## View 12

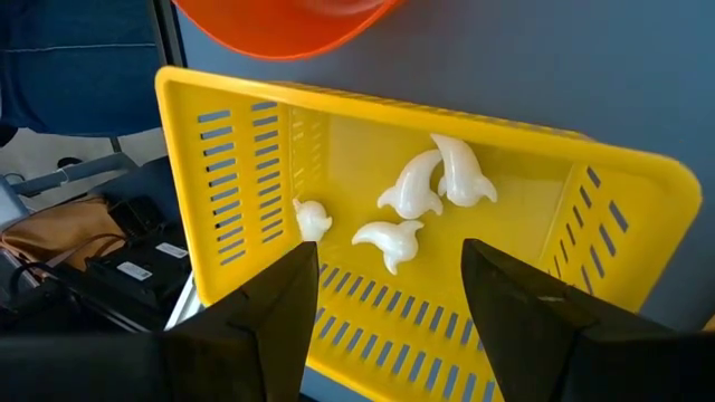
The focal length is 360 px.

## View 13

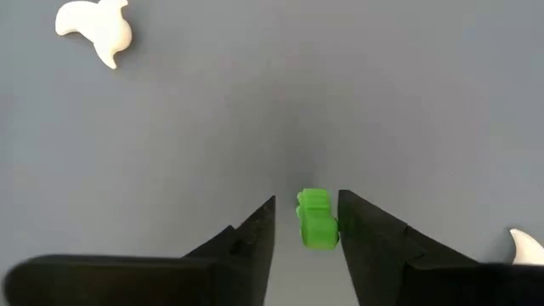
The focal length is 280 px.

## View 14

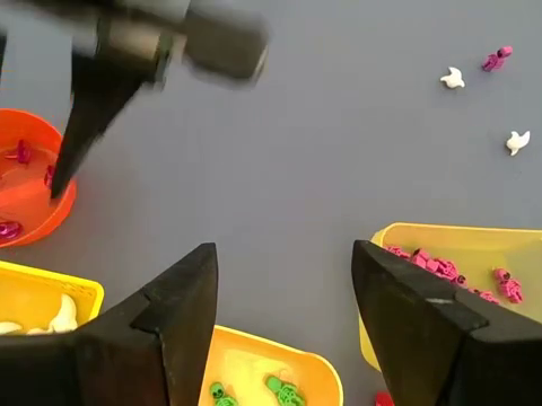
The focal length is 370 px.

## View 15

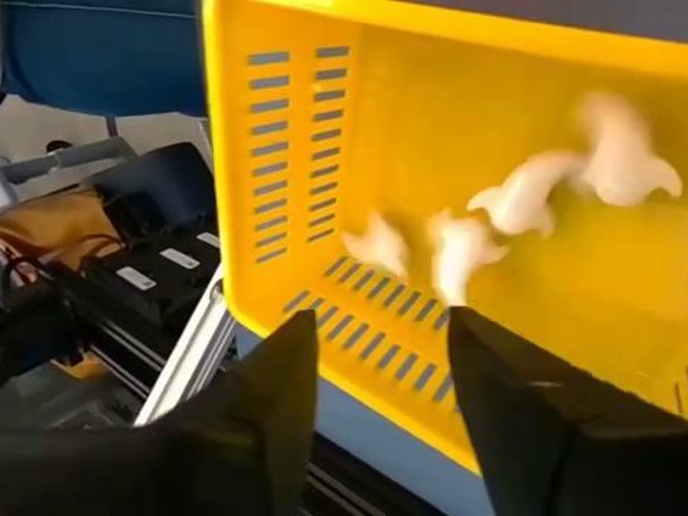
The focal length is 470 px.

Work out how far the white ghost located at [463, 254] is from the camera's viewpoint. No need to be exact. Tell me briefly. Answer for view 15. Its depth is about 16 cm.
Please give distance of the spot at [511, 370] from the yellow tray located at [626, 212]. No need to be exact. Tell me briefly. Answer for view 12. I'd say 5 cm.
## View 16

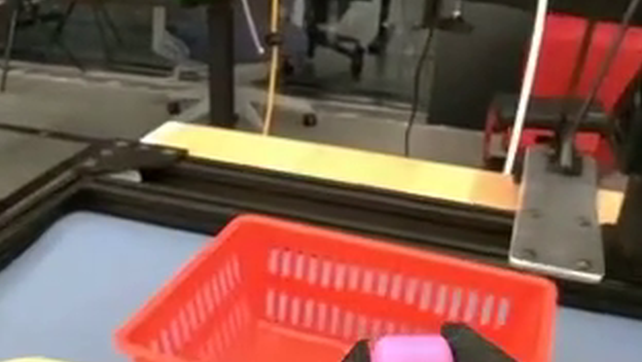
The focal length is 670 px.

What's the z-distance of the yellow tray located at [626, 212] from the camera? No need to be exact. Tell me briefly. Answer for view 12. It's 8 cm away.
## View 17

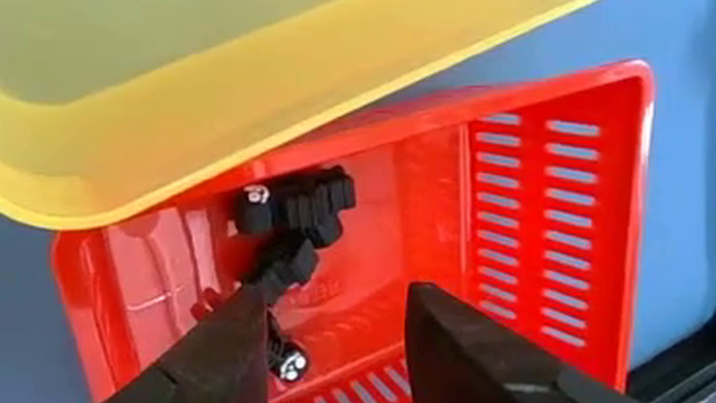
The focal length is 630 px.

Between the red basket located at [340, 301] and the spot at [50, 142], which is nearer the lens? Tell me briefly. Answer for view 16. Pretty sure it's the red basket located at [340, 301].
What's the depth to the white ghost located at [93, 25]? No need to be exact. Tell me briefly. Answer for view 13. The camera is 10 cm from the white ghost located at [93, 25].
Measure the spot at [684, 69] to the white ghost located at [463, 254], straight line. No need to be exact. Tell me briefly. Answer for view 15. Approximately 9 cm.
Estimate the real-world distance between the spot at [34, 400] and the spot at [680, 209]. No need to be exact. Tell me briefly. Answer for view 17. 27 cm or so.
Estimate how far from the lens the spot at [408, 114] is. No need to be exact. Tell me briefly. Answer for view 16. I'd estimate 329 cm.
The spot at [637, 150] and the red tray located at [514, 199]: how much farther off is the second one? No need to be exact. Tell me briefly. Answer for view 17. 3 cm behind.
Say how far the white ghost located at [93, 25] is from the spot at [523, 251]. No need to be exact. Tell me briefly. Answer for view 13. It's about 20 cm.
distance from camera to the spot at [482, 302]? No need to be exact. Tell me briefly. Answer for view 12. Depth: 9 cm.
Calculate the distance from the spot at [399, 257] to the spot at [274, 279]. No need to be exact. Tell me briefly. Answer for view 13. Straight line: 8 cm.
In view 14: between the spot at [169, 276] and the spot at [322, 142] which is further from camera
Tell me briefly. It would be the spot at [322, 142].
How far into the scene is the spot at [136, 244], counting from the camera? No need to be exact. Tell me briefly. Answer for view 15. About 44 cm from the camera.
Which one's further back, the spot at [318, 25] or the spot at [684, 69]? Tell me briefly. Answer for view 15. The spot at [318, 25], by depth.
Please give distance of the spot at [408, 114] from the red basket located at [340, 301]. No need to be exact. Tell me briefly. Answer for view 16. I'd say 302 cm.
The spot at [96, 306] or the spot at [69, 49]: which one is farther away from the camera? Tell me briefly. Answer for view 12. The farther one is the spot at [69, 49].
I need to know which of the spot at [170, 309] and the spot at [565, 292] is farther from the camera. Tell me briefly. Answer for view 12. the spot at [170, 309]
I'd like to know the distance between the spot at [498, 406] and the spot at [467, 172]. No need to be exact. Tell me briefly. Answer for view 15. It comes to 9 cm.
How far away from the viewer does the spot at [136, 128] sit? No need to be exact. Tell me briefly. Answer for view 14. About 35 cm from the camera.
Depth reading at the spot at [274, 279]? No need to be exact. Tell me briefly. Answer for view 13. Roughly 13 cm from the viewpoint.
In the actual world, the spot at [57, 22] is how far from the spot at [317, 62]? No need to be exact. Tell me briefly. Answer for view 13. Estimated: 10 cm.
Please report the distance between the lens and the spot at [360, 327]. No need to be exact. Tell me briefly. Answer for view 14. Roughly 34 cm from the viewpoint.
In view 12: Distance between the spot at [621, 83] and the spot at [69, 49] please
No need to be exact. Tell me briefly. My estimate is 58 cm.
